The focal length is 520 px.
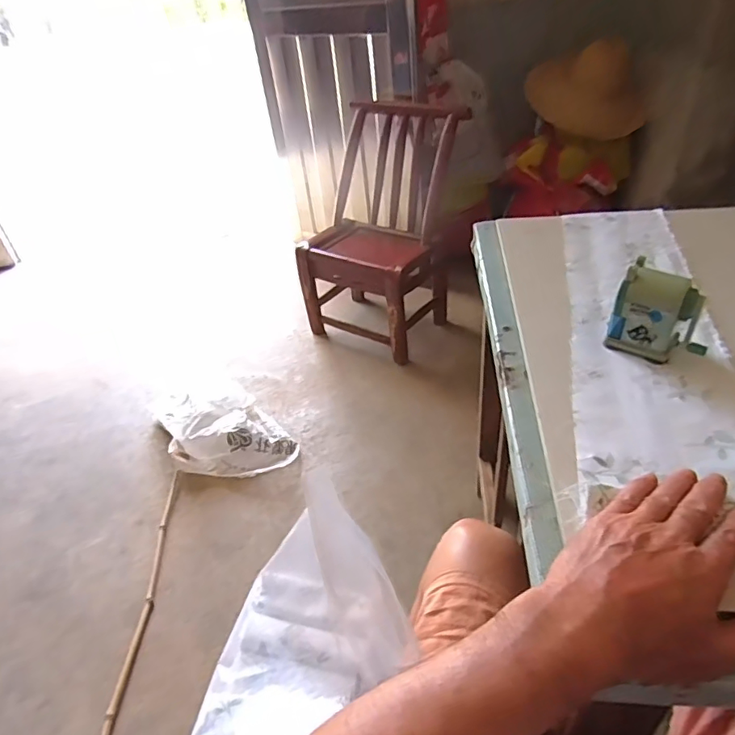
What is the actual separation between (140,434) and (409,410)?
72.0cm

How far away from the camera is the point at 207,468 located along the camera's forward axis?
1.250 meters

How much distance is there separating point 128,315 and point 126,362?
1.094ft

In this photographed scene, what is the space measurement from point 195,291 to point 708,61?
189.7 cm

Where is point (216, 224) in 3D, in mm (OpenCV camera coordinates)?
(-737, -698, 2562)

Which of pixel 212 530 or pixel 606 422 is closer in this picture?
pixel 606 422

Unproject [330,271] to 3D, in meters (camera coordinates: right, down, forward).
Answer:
(-0.108, -0.282, 1.540)

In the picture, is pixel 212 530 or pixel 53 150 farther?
pixel 53 150

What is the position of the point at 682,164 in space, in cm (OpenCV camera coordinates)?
(97.9, -63.2, 162.9)

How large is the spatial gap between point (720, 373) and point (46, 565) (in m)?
1.250

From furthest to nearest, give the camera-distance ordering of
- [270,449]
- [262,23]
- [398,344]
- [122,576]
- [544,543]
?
[262,23], [398,344], [270,449], [122,576], [544,543]

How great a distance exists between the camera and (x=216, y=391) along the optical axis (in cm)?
135.4

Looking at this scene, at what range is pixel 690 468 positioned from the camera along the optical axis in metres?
0.403

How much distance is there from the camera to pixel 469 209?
6.523 ft

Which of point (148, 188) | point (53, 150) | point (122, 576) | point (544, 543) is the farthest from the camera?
point (148, 188)

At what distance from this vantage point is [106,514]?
1194 millimetres

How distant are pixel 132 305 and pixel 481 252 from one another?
1756 millimetres

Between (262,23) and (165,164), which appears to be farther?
(165,164)

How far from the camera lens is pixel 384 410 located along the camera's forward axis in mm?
1345

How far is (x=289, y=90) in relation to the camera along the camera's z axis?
71.18 inches

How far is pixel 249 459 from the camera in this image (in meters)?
1.253

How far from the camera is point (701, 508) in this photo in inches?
13.65

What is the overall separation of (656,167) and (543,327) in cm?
148.3
